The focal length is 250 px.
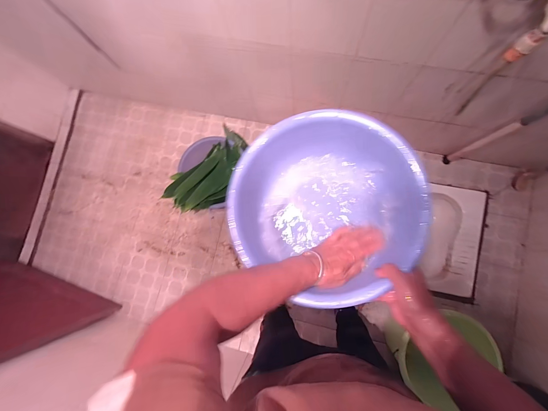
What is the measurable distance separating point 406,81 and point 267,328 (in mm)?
908

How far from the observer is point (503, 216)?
1.155 metres

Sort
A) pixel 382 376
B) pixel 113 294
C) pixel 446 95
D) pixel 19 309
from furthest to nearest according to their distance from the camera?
pixel 113 294, pixel 19 309, pixel 446 95, pixel 382 376

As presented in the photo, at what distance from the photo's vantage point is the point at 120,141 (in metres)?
1.472

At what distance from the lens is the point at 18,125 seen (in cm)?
131.7

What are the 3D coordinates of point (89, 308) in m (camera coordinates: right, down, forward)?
(-0.900, 0.502, 1.231)

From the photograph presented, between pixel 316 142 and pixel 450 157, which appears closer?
pixel 316 142

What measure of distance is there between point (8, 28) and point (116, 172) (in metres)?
0.721

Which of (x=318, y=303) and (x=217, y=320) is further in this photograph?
(x=318, y=303)

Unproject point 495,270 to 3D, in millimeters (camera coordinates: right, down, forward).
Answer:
(1017, 298, 1163)

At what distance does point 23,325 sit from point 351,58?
1.549 meters

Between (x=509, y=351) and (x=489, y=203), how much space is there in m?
0.666

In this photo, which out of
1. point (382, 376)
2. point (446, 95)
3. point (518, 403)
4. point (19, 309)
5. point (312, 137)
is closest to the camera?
point (518, 403)

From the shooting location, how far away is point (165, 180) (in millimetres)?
1440

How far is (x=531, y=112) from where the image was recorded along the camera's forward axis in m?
0.769

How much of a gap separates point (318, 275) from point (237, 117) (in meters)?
1.149

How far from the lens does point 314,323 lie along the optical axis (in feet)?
4.070

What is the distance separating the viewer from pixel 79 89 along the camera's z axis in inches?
56.51

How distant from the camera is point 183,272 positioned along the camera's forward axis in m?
1.352

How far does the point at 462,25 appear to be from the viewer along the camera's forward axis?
1.887ft

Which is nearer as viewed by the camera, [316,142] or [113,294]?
[316,142]

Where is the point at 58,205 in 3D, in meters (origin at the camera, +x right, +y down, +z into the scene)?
(-1.256, 0.001, 1.472)

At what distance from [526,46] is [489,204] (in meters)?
0.936
